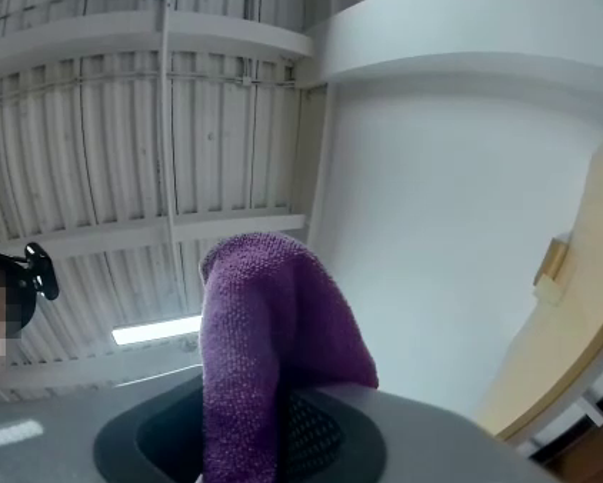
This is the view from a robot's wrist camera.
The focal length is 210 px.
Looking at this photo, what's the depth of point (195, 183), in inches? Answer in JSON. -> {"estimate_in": 64.3}
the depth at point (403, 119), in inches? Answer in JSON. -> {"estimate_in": 51.4}
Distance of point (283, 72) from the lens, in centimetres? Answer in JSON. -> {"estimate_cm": 167.2}
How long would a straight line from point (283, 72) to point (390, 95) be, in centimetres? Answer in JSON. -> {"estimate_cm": 95.2}
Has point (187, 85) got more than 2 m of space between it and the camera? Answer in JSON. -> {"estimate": false}
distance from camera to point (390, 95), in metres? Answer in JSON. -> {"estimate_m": 1.326}
